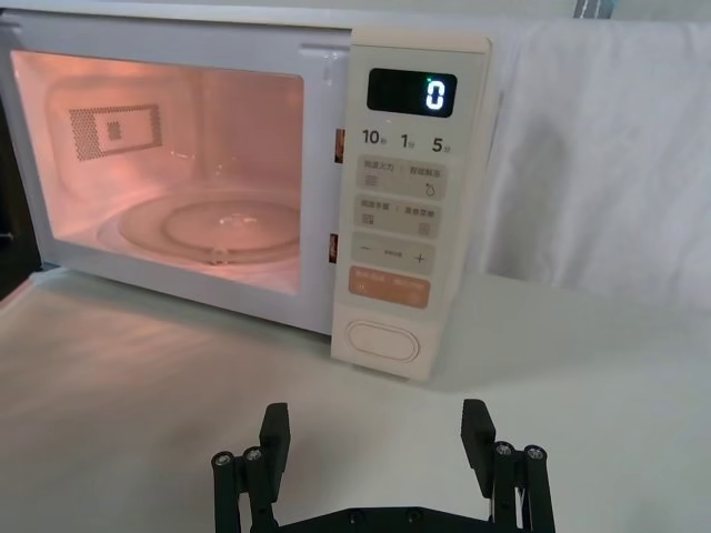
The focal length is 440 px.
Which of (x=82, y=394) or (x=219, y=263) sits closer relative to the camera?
(x=82, y=394)

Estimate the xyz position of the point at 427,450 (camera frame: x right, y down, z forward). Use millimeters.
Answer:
(49, 123, 296)

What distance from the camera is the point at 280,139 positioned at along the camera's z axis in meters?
0.624

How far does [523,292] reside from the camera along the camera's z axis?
515 millimetres

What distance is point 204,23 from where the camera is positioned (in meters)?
0.281

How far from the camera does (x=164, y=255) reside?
427 mm

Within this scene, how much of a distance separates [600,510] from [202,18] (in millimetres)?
398

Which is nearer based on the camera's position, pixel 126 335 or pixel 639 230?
pixel 126 335

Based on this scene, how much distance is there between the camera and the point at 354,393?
0.340 meters

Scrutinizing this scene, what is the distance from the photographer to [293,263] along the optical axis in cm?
42.2

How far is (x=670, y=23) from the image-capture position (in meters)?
0.490

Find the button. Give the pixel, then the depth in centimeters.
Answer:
(382,342), 33.3 centimeters

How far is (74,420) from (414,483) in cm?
23.1

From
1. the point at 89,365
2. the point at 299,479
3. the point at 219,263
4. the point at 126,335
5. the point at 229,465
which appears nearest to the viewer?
the point at 229,465

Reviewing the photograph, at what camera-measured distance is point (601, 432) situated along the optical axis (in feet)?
1.058

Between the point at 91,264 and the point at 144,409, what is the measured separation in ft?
0.693

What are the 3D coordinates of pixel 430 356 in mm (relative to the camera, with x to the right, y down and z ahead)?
(57, 65, 327)

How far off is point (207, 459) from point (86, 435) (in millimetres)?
83
